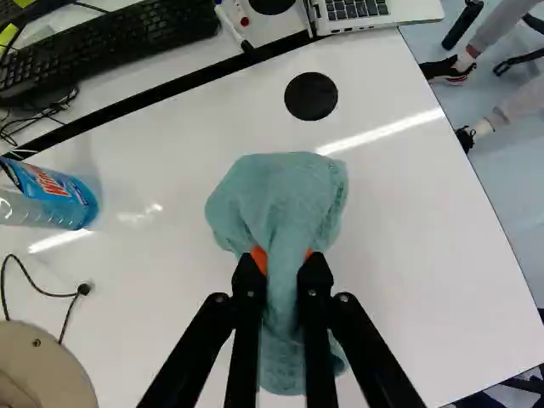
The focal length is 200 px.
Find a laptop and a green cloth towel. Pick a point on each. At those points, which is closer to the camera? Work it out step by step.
Laptop: pixel (333, 16), depth ≈ 34.2 cm
Green cloth towel: pixel (278, 201), depth ≈ 13.1 cm
Depths: 13.1 < 34.2
Closer: green cloth towel
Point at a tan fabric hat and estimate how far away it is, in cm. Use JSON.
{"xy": [55, 369], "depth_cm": 29.8}
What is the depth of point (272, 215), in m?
0.13
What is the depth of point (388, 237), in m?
0.31
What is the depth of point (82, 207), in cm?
31.4
